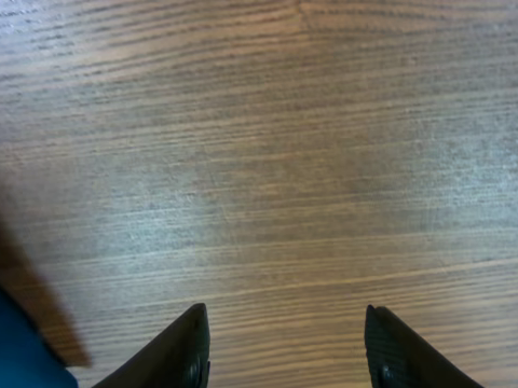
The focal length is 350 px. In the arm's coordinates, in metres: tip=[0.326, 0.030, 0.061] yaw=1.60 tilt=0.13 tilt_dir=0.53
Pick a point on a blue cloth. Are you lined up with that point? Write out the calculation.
Blue cloth: at (4, 359)
Where the gripper would land: (286, 186)
Error right in the image ≈ -0.144 m
Error up in the image ≈ -0.084 m
Image right, in the arm's axes = (cos(yaw), sin(yaw)) = (cos(1.60), sin(1.60)) = (-0.029, 1.000)
Image up, in the arm's axes = (-sin(yaw), cos(yaw)) = (-1.000, -0.029)
Move = error right · image right + error up · image up = -0.144 · (-0.029, 1.000) + (-0.084) · (-1.000, -0.029) = (0.088, -0.142) m
Goal = tip + move = (0.326, 0.030) + (0.088, -0.142) = (0.414, -0.112) m
Length of the move = √(0.088² + (-0.142)²) = 0.167 m
Lined up (within 0.02 m)? 0.167 ≥ 0.02, so no
